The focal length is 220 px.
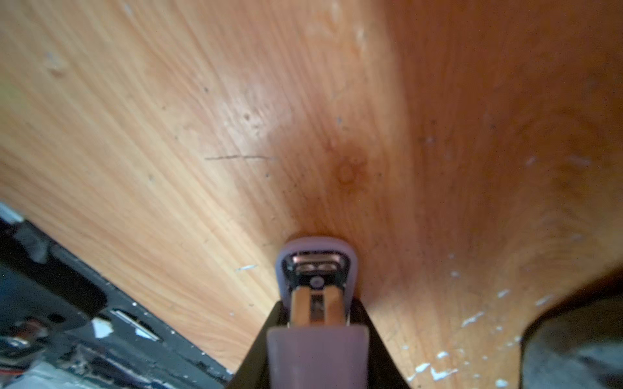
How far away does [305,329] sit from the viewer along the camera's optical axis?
6.2 centimetres

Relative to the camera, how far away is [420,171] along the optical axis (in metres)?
0.06

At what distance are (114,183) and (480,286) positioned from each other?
133 millimetres

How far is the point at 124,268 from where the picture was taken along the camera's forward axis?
0.09 m

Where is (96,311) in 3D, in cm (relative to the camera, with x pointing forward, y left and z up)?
(10.5, 10.5, -5.5)

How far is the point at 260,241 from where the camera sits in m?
0.08

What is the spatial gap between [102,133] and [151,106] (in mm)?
19

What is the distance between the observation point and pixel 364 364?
6.1 cm

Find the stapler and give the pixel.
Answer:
(316, 350)

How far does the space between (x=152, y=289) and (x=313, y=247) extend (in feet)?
0.26

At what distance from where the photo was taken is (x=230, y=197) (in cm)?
6.9

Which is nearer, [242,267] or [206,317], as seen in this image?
[242,267]

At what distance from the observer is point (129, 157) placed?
6.5cm

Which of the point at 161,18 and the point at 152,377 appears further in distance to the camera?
the point at 152,377

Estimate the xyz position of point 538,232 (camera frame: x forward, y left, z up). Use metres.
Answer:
(0.069, -0.071, -0.013)

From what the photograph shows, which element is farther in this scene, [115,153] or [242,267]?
[242,267]

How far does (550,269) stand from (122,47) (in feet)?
0.47

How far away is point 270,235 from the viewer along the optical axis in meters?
0.08
